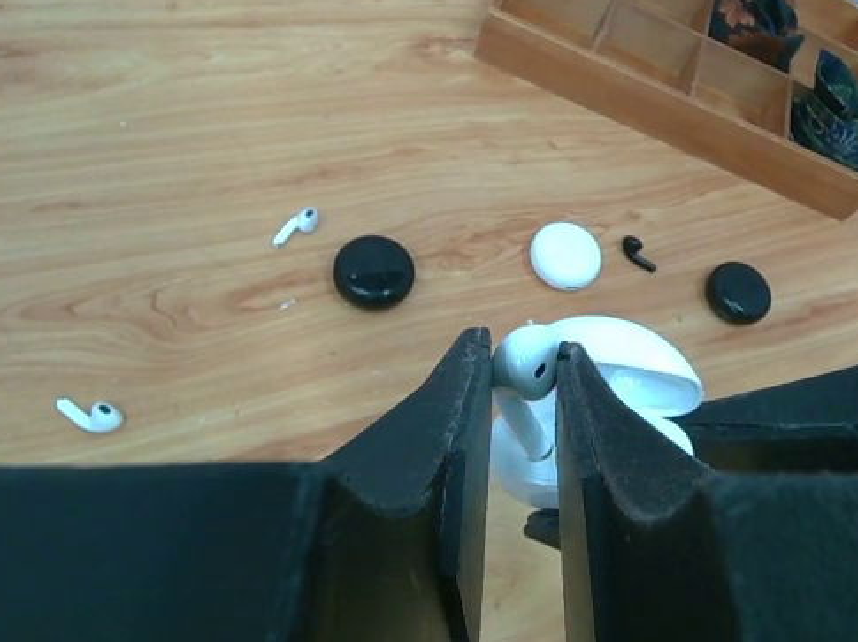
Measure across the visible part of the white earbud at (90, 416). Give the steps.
Actual size ≈ 3.0 cm
Opposite edges: (63, 414), (123, 419)
Size in the image = √((123 - 63)² + (419 - 414)²) = 60 px
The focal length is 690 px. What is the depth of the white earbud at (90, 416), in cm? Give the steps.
Depth = focal length · actual size / size in the image = 690 · 3.0 / 60 = 34.5 cm
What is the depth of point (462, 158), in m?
0.504
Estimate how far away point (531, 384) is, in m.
0.142
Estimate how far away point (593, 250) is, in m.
0.473
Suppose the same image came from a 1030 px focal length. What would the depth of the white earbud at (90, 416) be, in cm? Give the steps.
Depth = focal length · actual size / size in the image = 1030 · 3.0 / 60 = 51.5 cm
